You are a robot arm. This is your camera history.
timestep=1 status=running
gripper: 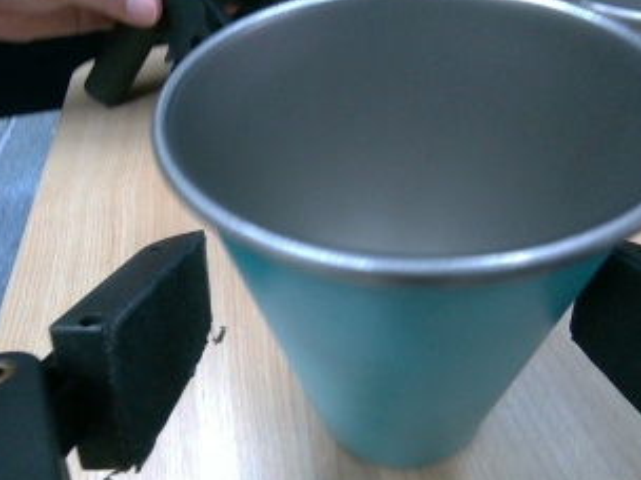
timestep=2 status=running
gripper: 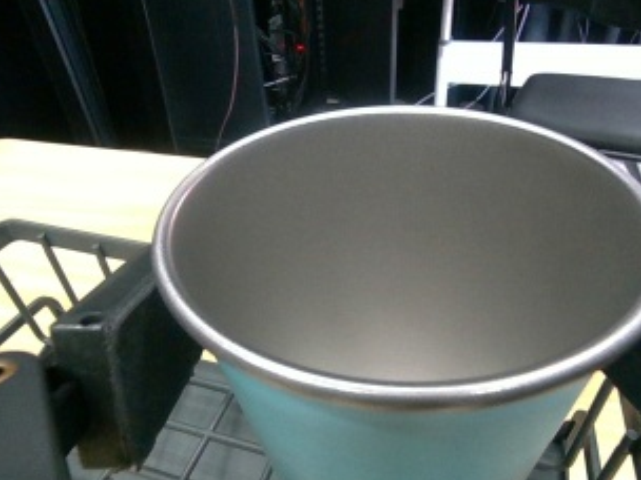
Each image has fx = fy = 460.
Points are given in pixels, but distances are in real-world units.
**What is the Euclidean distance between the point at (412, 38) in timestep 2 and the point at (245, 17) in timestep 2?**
Around 758 mm

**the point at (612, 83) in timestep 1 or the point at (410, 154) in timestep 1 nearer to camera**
The point at (612, 83) in timestep 1

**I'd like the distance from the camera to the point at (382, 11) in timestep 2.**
Around 1406 mm

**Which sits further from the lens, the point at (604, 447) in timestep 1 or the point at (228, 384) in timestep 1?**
The point at (228, 384) in timestep 1

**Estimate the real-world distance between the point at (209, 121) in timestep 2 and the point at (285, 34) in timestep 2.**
Around 506 mm

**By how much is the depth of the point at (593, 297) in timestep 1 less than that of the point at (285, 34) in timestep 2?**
1618 mm

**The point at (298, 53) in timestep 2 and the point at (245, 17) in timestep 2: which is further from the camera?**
The point at (298, 53) in timestep 2

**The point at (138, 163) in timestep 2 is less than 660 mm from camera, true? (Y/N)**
Y

